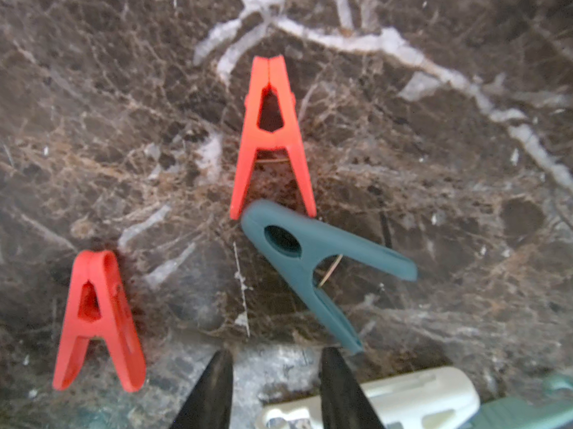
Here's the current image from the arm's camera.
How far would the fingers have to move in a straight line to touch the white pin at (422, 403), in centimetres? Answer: 5.3 cm
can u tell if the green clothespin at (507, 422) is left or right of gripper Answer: Right
